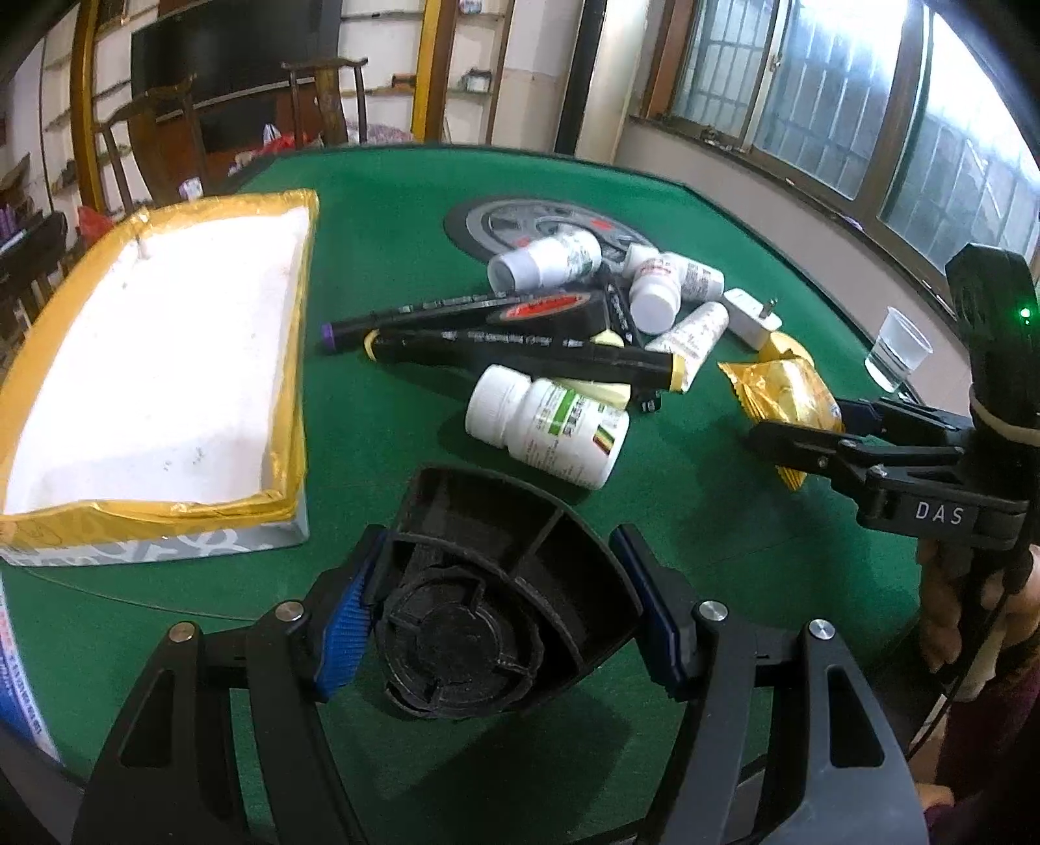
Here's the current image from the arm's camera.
[request] Which side of the frame, left or right, would you cut away to lose the white pill bottle seen at (561, 432) while keeping the white plug adapter?
A) left
B) right
[reply] A
[request] If the white plug adapter were pushed sideways toward the image's middle, would it go right or left?
A) right
B) left
[reply] B
[request] Should the operator aim the camera further left or right to frame the yellow packet seen at (788, 391) in the middle?
A) left
B) right
[reply] B
[request] Which way could the yellow packet seen at (788, 391) slide in the image and risk hitting the white pill bottle seen at (561, 432), left or right?
A) right
B) left
[reply] B
